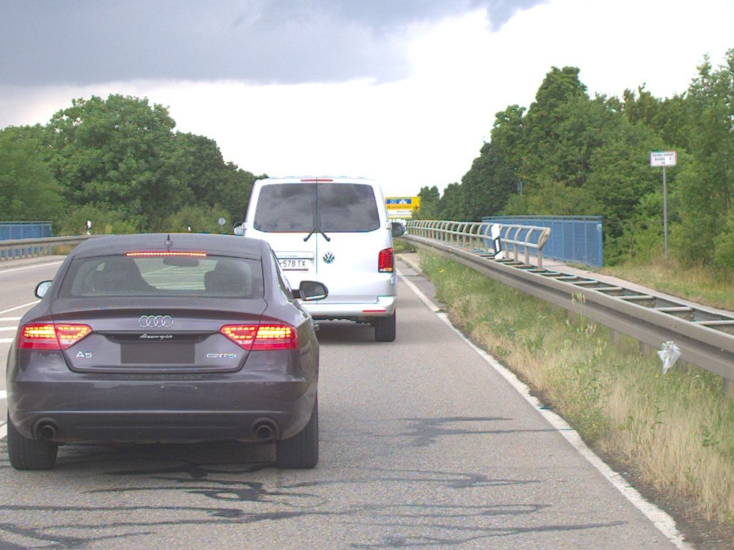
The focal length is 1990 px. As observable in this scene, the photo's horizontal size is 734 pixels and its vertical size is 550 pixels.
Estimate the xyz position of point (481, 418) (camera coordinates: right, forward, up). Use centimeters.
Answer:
(86, 1500, -108)

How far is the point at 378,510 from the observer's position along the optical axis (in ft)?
34.1

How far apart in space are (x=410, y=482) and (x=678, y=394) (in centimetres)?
310

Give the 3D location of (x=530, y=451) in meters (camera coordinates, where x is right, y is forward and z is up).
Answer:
(1.05, 12.84, -1.13)

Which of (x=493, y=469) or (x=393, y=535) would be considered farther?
(x=493, y=469)

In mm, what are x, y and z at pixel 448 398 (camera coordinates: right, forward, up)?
(677, 16479, -1020)

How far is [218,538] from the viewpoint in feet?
31.0

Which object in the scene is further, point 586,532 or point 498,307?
point 498,307

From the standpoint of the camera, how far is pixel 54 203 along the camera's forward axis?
75271mm

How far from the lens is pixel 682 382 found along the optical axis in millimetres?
14598

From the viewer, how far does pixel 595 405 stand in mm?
12951

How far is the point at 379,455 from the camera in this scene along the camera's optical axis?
1275 centimetres

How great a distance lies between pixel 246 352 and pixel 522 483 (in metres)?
1.75

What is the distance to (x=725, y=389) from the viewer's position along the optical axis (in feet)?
46.1

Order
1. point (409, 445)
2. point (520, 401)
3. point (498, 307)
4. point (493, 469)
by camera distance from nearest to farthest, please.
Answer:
1. point (493, 469)
2. point (409, 445)
3. point (520, 401)
4. point (498, 307)

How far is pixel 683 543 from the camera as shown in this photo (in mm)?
9363

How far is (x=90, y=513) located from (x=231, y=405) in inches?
39.9

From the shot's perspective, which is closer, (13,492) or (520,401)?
(13,492)

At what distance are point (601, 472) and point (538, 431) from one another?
2113 millimetres

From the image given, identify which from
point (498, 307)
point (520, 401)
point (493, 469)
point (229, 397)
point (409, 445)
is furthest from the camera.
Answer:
point (498, 307)

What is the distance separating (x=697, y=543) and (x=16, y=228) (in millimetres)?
57943

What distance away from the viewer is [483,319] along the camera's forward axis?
87.7 feet

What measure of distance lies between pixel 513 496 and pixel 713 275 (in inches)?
1144
